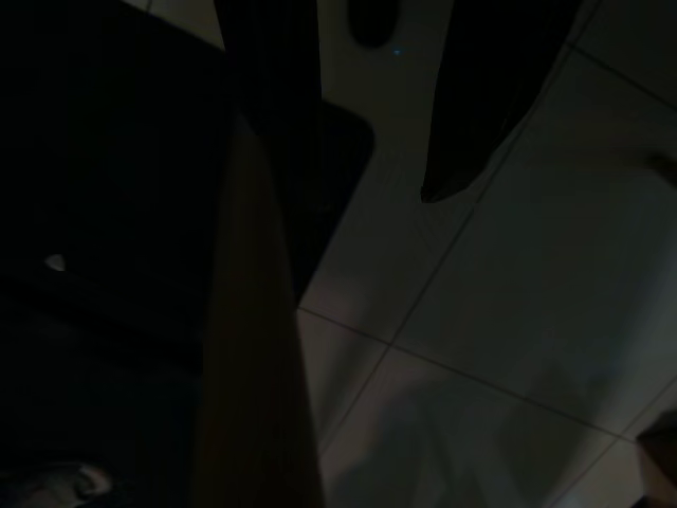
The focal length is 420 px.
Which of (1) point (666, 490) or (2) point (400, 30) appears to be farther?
(1) point (666, 490)

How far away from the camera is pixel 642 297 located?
2.646ft

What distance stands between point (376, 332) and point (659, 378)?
0.608 meters

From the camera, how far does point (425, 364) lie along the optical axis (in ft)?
2.743

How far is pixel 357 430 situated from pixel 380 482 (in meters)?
0.165

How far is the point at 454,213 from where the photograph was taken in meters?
0.713

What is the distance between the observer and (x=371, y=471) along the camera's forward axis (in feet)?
3.064

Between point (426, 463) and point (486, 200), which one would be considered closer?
point (486, 200)

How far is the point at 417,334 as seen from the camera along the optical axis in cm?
81.1

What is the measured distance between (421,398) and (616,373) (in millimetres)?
403

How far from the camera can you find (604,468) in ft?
3.105

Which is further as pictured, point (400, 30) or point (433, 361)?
point (433, 361)

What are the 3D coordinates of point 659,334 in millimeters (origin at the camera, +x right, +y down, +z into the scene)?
(650, 155, 832)

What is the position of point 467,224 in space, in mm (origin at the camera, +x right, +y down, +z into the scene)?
(227, -56, 724)

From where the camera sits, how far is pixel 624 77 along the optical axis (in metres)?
0.636

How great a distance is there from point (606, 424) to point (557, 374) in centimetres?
19.0

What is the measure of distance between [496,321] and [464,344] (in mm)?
75

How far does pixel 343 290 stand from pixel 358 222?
13.3 centimetres

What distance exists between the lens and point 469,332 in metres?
0.814

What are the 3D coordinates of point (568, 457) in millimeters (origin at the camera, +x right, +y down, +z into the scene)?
(525, 448, 932)

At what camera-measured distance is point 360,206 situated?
701 mm
